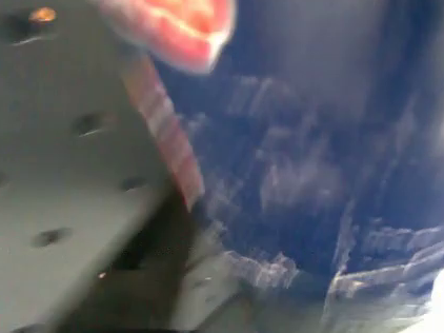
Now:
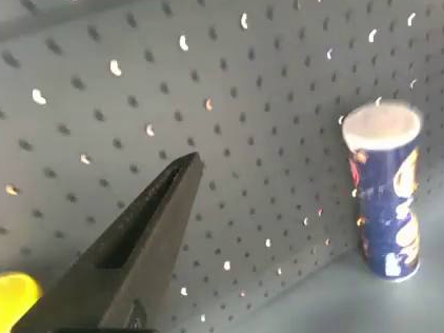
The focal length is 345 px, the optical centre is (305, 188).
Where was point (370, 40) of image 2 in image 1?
out of view
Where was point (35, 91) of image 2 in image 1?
out of view
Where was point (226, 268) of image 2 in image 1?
out of view
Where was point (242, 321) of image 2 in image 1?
out of view
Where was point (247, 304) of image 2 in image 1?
out of view
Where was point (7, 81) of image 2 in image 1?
out of view
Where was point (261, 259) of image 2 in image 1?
out of view
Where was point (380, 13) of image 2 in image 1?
out of view
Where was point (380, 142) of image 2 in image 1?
out of view
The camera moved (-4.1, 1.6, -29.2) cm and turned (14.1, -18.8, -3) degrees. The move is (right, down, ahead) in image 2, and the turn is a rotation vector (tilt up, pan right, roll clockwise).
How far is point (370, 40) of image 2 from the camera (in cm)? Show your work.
In image 1: out of view, so can't triangulate
Depth ~ 33.3 cm
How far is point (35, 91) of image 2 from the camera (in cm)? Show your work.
In image 1: out of view, so can't triangulate
Depth ~ 21.8 cm
